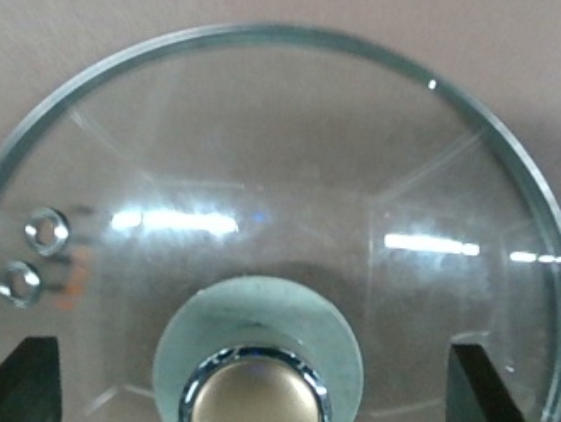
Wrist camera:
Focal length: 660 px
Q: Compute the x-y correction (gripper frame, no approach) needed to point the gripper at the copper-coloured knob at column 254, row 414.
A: left: 0.1 in, down: 1.0 in
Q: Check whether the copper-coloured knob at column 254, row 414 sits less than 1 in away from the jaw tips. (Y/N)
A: N
